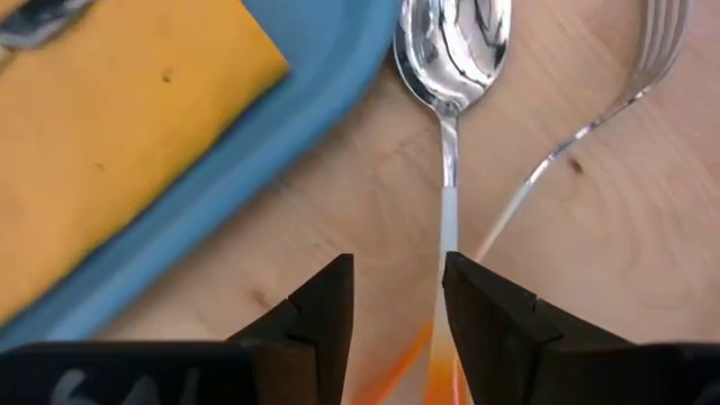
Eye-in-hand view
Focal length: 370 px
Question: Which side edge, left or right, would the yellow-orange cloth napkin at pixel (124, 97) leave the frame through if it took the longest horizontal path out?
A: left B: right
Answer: B

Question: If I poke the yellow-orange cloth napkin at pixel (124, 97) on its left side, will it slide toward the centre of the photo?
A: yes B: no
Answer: A

